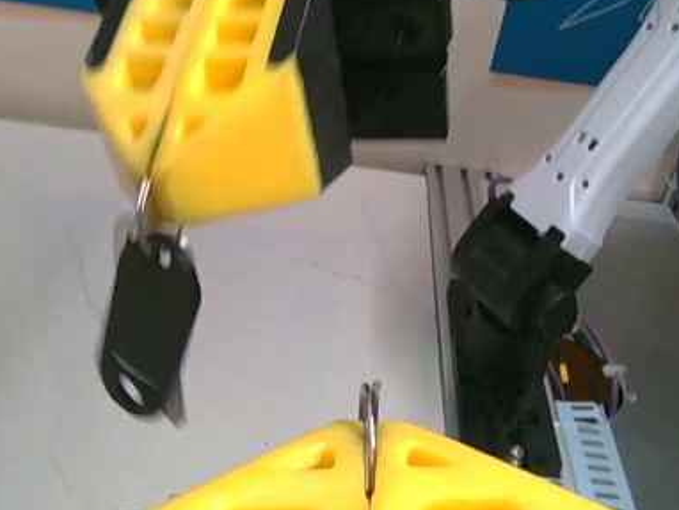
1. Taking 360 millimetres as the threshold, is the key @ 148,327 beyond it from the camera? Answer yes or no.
no
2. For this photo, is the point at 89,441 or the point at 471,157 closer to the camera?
the point at 89,441
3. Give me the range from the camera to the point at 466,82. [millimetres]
751 millimetres
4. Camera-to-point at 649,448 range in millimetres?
530 millimetres
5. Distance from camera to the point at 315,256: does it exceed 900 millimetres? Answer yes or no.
no
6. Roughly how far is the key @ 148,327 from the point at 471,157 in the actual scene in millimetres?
706 millimetres
